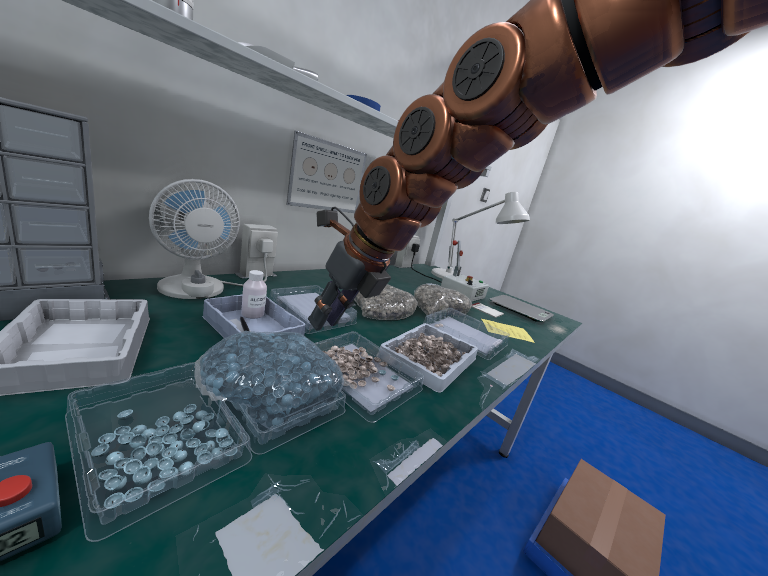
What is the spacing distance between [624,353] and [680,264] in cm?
72.3

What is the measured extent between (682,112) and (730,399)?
74.11 inches

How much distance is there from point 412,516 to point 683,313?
2252 millimetres

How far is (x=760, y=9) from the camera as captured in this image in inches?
6.72

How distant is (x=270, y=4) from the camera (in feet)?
2.655

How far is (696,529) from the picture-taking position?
1.337 meters

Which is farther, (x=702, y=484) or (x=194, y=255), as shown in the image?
(x=702, y=484)

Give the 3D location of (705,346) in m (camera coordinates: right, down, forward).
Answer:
(2.123, 0.386, 2.020)

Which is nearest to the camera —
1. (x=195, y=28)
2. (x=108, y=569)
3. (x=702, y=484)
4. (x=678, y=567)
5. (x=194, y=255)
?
(x=108, y=569)

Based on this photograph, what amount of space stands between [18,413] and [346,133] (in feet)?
3.523

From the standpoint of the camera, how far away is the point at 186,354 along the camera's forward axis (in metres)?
0.545

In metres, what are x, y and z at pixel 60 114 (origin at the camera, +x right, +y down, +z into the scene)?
(-0.517, -0.278, 0.489)

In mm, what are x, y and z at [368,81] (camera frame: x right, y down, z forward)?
(-56, -742, 1100)

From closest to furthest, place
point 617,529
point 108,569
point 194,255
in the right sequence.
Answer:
1. point 108,569
2. point 194,255
3. point 617,529

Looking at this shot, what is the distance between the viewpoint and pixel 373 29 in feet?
3.416

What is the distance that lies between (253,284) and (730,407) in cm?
293.5

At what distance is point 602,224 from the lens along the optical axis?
2.333m

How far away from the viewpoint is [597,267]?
2.379 meters

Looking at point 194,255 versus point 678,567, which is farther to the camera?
point 678,567

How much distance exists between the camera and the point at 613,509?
1089 mm

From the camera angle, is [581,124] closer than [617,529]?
No

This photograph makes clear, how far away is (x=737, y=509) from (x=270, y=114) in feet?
8.797

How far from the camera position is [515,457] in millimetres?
1509
